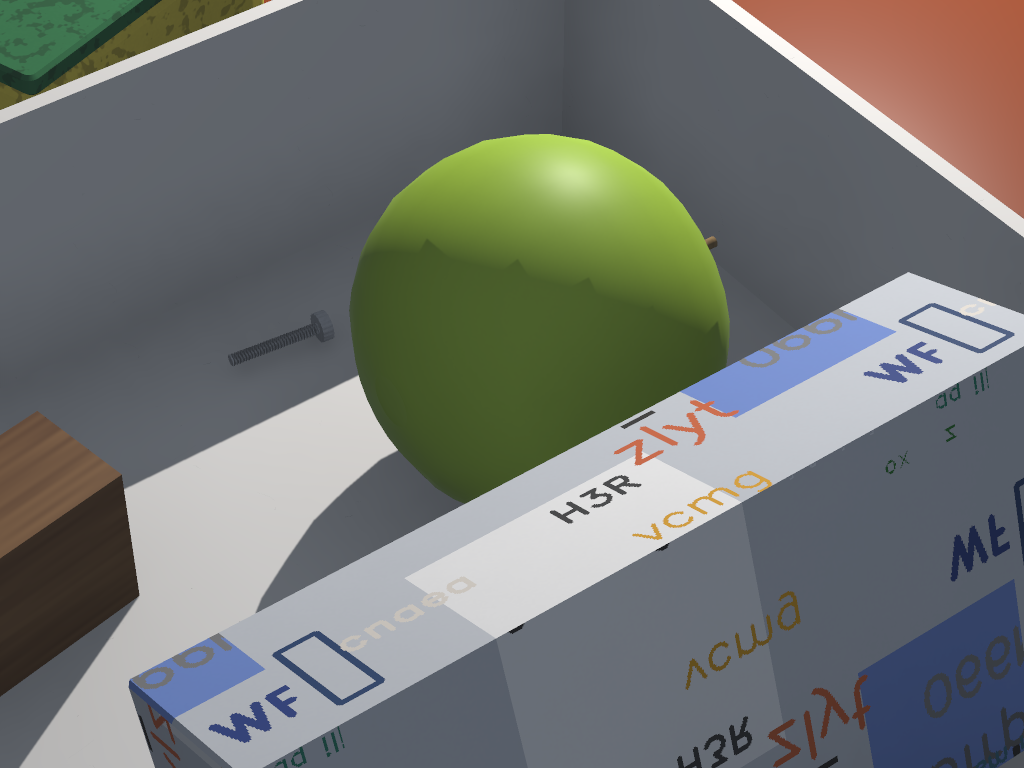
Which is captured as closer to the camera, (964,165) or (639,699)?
(639,699)

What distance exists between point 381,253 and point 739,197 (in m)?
0.11

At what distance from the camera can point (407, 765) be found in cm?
41.0

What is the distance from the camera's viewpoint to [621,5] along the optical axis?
1.987ft

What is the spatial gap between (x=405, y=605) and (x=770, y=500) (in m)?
0.07

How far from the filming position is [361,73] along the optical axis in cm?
59.8

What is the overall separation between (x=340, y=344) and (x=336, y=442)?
0.03 meters

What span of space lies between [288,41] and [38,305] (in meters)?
0.08

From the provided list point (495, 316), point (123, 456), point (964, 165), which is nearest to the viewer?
point (495, 316)

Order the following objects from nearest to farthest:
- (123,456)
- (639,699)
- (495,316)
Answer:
(639,699) → (495,316) → (123,456)

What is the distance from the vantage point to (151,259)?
0.59 meters

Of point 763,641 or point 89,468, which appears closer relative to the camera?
point 763,641

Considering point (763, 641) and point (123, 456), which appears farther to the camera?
point (123, 456)

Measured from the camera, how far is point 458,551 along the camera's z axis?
439 millimetres

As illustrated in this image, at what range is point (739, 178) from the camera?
0.59 m

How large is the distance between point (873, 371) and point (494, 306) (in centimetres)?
7.9

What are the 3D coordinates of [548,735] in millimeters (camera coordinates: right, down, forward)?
(6, 58, 425)

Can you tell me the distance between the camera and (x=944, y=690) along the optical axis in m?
0.48

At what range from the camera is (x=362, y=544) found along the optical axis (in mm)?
552

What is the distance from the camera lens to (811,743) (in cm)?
46.1

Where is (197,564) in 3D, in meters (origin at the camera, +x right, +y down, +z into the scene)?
(-0.067, 0.039, 0.548)

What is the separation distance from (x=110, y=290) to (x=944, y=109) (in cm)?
22.5

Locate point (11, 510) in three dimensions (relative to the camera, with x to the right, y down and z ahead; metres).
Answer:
(-0.100, 0.025, 0.508)
